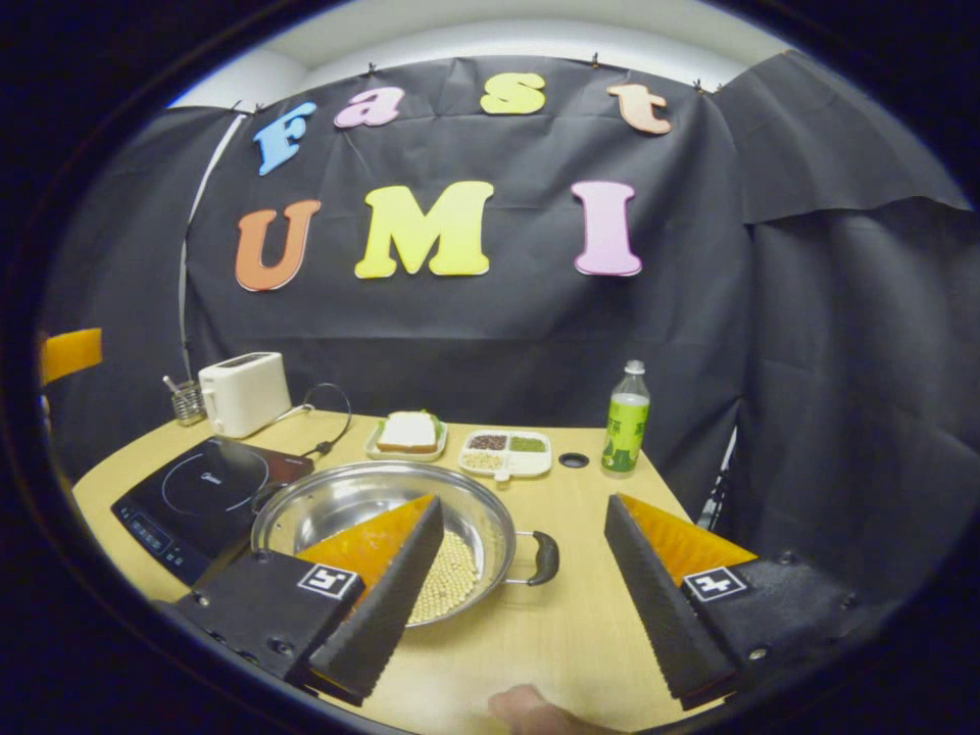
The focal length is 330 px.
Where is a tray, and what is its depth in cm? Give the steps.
Location: (518, 462)
Edge pixels: (459, 454), (550, 454)
Apparent size = 550 - 459 = 91 px
True size ≈ 16.0 cm
Distance = focal length × true size / apparent size = 330 × 16.0 / 91 = 58.0 cm
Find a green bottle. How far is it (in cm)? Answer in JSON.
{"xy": [627, 414], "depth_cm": 47.5}
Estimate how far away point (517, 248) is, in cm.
75.9
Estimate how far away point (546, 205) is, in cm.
73.1
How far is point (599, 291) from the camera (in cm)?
77.4
